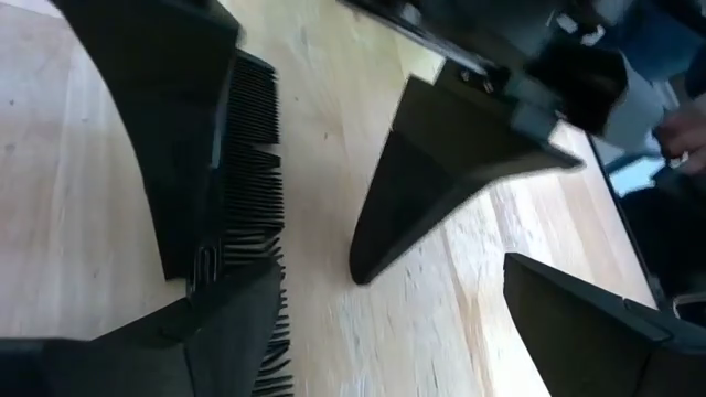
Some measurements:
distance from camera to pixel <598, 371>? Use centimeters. Looks like 6.9 centimeters.
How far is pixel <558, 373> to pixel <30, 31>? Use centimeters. Somewhere around 15.8 centimeters.
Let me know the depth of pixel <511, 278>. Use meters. 0.101 meters.
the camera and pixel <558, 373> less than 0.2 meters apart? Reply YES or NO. YES.
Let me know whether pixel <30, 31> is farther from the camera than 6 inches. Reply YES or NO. NO.
